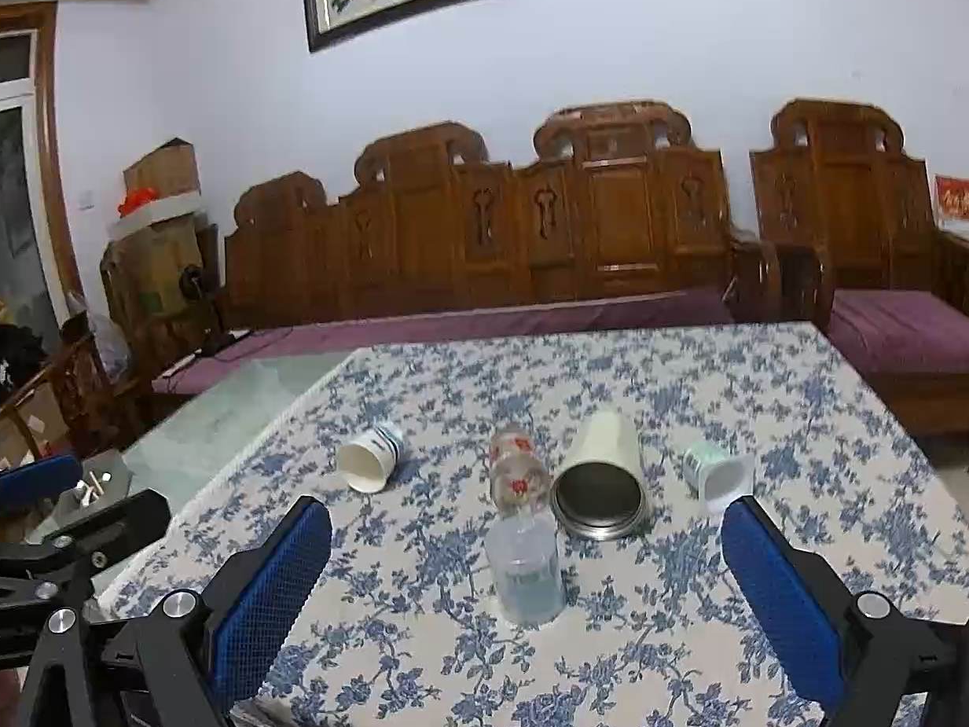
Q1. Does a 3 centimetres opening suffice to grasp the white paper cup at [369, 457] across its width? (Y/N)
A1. N

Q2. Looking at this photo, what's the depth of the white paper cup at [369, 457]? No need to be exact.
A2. 55 centimetres.

